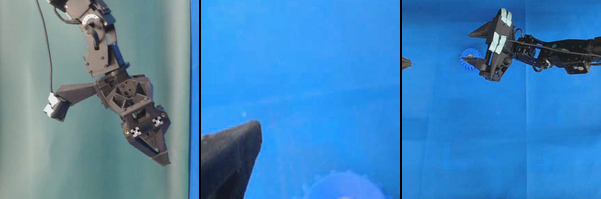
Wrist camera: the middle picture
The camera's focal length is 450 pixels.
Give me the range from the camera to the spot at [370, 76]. 320 mm, roughly.
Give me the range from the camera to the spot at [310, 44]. 340 mm, roughly.
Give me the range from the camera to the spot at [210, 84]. 325 mm, roughly.
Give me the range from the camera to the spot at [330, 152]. 288 mm, roughly.
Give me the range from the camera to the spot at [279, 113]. 308 mm, roughly.
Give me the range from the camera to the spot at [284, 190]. 276 mm, roughly.
